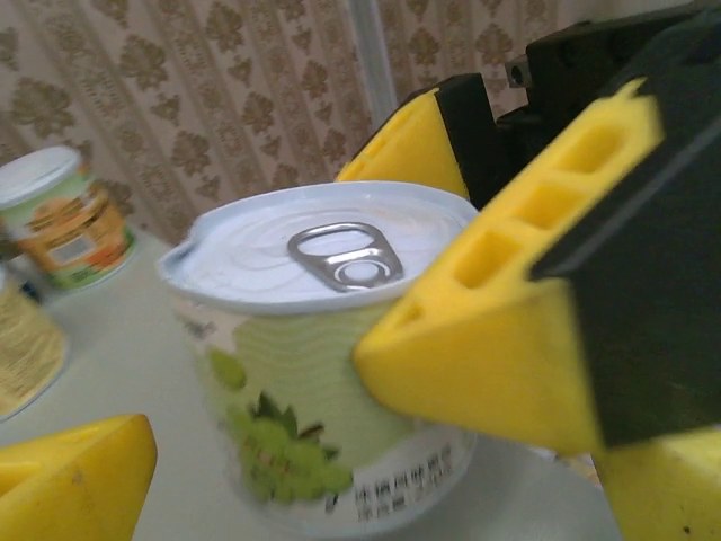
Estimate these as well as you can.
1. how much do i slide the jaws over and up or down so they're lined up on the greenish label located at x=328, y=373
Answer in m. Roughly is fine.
Left by 0.01m; up by 0.02m
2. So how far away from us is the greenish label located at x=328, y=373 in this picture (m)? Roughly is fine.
0.08m
